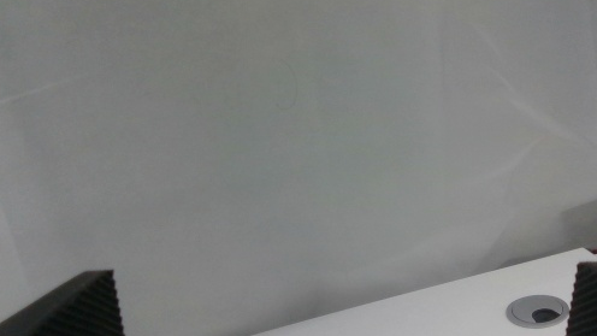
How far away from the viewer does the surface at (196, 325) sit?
25 in.
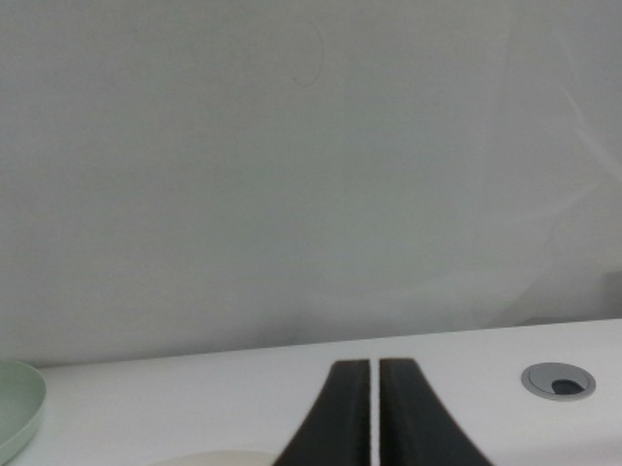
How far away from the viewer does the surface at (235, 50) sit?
22 in.
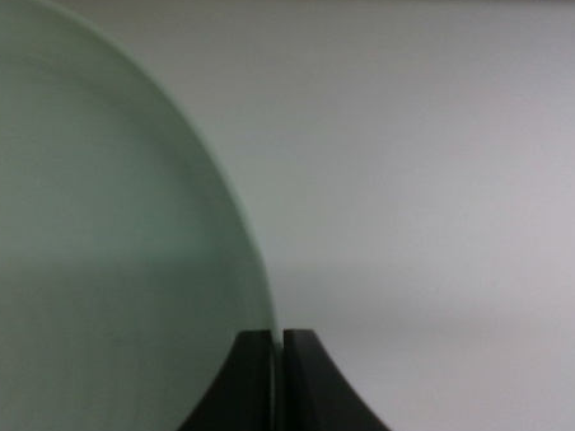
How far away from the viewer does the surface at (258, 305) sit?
7 in.
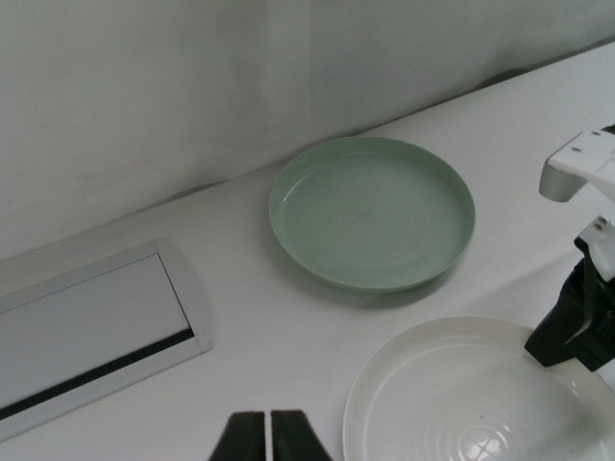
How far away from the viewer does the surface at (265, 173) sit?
23 in.
